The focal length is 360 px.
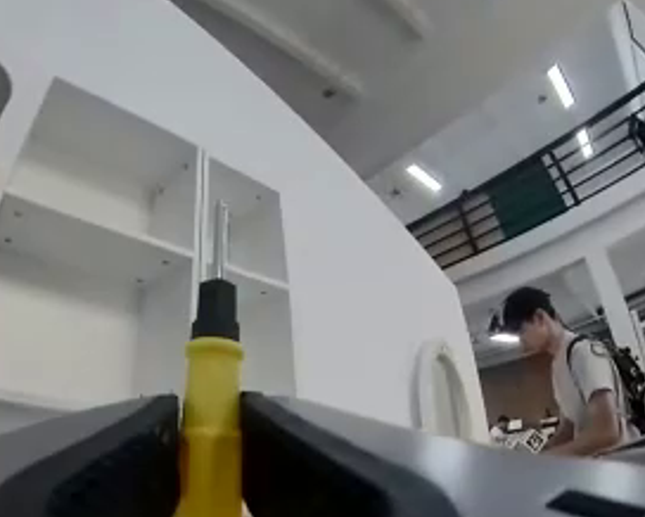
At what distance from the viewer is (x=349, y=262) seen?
1.670 metres

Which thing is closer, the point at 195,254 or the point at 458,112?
the point at 195,254

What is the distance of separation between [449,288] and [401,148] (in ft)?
11.592

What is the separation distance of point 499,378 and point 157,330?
8.271 m

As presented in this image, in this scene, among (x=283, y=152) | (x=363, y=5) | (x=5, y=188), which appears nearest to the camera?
(x=5, y=188)

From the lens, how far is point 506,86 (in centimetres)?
481.7

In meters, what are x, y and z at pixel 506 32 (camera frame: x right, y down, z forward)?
(2.789, -3.042, 4.570)

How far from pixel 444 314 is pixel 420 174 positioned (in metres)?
4.641

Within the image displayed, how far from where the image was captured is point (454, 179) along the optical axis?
21.304ft

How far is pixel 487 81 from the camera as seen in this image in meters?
4.800

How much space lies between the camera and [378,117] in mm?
5675

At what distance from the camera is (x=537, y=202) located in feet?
13.423

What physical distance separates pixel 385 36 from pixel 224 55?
4.315m

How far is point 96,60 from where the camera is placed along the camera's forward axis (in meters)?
0.969

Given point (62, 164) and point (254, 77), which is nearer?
point (62, 164)

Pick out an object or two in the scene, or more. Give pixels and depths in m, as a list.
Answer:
- screwdriver [207,513]: 0.092 m

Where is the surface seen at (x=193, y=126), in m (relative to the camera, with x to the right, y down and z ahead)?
(-0.468, -0.501, 1.228)

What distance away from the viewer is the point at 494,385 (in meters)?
7.539
